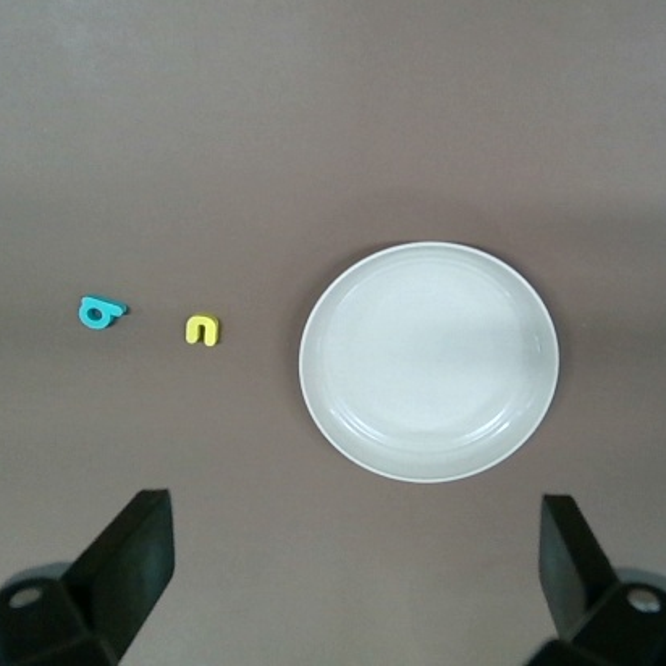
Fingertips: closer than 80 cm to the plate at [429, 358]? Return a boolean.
True
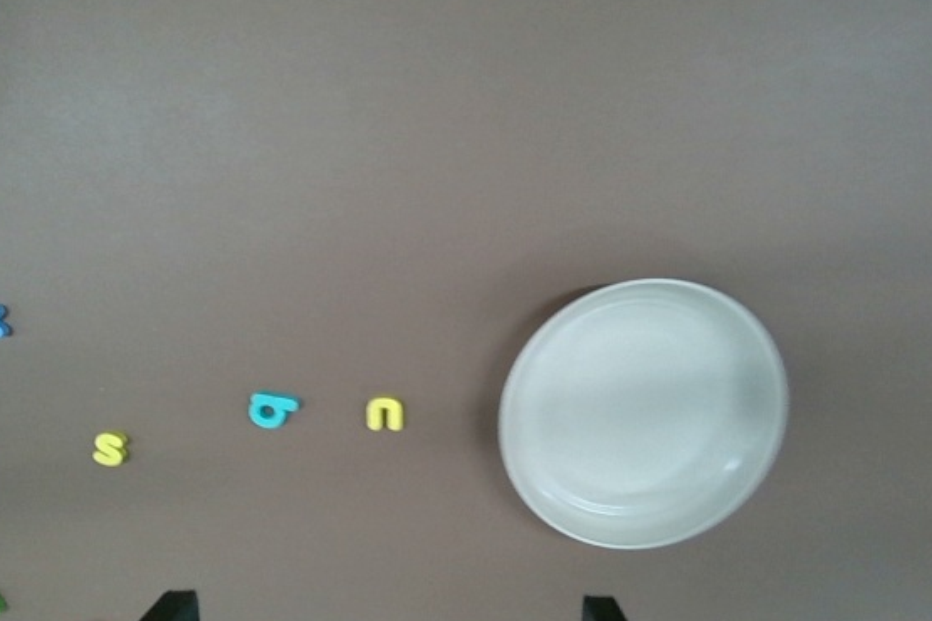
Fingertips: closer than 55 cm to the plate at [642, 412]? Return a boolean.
True
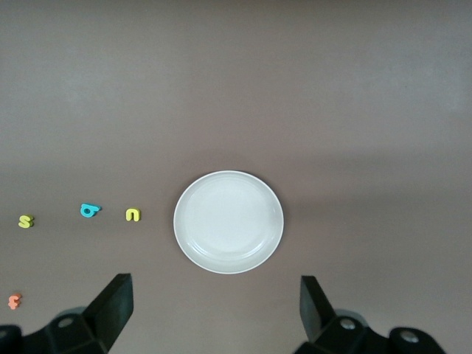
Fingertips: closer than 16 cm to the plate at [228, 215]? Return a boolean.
False
